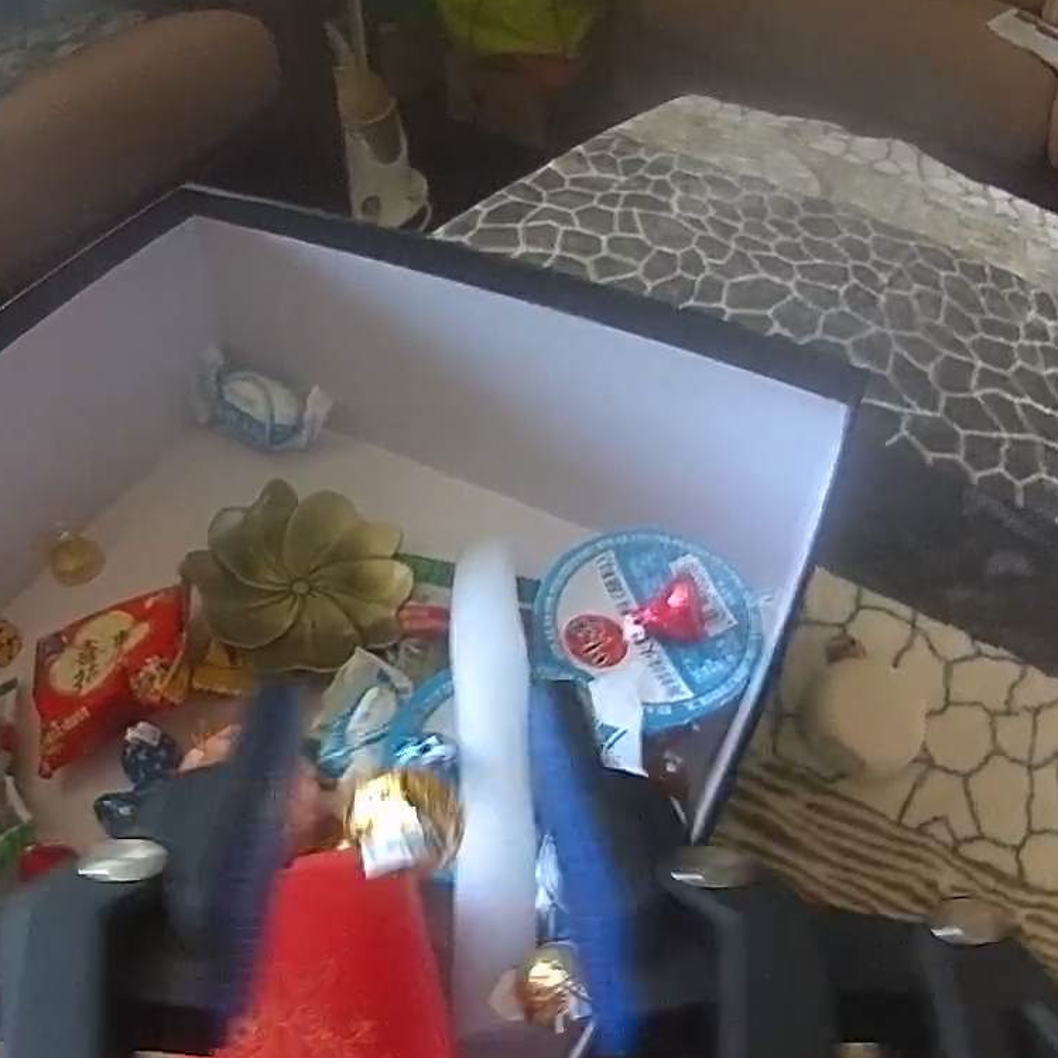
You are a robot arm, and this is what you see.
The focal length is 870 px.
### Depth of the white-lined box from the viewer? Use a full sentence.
The distance between the lens and the white-lined box is 31.1 cm.

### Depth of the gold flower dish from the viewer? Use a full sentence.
The distance between the lens and the gold flower dish is 32.4 cm.

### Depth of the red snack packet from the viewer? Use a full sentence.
The distance between the lens and the red snack packet is 28.0 cm.

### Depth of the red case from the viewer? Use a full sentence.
The distance between the lens and the red case is 15.2 cm.

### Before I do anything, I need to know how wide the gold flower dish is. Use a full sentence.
From the image, the width of the gold flower dish is estimated at 8.0 cm.

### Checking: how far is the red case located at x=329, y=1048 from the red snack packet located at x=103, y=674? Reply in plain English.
Straight-line distance, the red case to the red snack packet: 16.4 cm.

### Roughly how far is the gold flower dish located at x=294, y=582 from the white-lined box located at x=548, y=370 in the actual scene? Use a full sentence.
The white-lined box lies at a distance from the gold flower dish of about 12.3 cm.

